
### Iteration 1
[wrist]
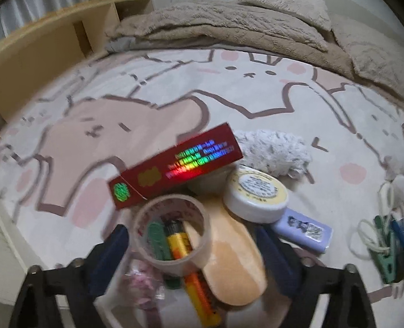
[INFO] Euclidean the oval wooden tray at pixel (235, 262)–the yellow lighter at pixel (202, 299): 32 mm
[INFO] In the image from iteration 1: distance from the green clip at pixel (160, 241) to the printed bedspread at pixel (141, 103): 244 mm

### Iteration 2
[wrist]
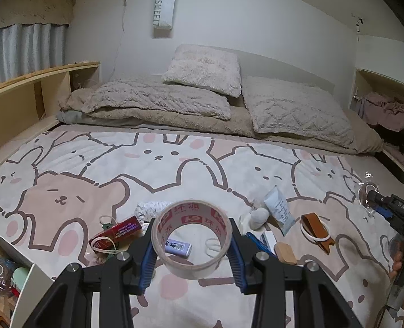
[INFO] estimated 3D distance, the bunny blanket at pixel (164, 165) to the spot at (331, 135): 834 mm
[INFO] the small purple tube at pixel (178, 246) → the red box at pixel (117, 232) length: 100 mm

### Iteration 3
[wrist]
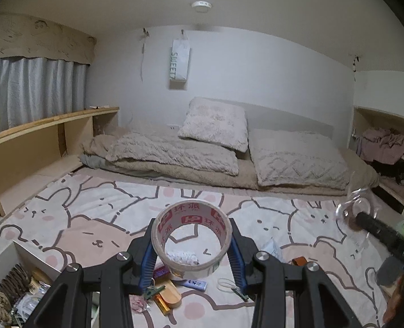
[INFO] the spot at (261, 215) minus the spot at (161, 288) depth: 330 mm
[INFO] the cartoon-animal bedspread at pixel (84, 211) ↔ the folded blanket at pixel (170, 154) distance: 473 mm

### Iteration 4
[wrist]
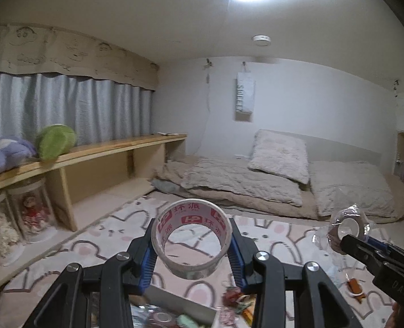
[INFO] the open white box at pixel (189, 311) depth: 248 mm
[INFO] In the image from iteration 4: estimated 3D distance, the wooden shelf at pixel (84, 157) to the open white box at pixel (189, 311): 575 mm
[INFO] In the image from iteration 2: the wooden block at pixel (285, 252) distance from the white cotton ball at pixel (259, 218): 85 mm
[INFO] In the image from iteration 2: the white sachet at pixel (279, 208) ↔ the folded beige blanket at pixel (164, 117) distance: 555 mm
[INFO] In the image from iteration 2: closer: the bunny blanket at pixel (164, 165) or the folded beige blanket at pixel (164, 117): the bunny blanket
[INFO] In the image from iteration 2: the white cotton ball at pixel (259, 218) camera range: 310 mm
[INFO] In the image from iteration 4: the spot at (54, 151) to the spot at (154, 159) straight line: 739 mm
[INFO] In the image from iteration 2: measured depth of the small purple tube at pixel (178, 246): 257 mm
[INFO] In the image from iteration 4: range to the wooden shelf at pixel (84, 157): 524 mm
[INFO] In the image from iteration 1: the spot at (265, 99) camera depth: 243 mm
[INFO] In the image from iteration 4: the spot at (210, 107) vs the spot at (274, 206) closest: the spot at (274, 206)
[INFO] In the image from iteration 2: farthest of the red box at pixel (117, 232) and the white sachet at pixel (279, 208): the white sachet
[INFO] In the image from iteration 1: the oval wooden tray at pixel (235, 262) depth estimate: 95 mm
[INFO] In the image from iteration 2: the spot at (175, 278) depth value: 216 mm
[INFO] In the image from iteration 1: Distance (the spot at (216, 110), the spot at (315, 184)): 160 mm
